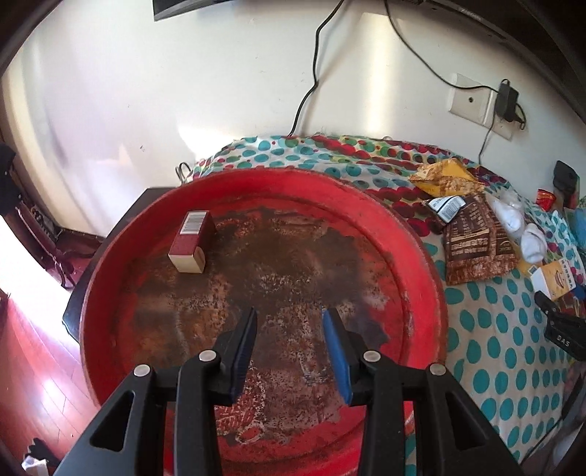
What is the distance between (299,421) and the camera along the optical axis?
12.7 cm

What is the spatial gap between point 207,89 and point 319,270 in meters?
0.433

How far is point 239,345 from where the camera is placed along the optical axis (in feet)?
0.266

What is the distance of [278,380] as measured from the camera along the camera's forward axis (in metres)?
0.148

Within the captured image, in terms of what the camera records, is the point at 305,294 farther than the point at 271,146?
No

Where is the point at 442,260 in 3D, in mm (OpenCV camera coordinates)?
(172, 9, 211)

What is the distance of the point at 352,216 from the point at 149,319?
0.786 feet

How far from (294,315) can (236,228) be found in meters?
0.123

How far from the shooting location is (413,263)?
0.182 m

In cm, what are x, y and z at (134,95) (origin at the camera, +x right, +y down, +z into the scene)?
(-39.3, -39.8, 36.3)

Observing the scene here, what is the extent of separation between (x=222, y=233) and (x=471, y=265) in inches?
10.96

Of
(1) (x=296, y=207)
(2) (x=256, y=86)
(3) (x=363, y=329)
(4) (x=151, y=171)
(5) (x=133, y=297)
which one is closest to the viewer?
(3) (x=363, y=329)

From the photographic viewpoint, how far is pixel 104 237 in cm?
98.1

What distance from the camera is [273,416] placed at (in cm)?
13.0

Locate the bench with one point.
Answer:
(513, 366)

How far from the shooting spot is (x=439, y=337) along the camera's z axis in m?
0.123

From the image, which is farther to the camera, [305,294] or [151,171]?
[151,171]

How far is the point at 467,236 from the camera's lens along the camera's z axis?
0.190m
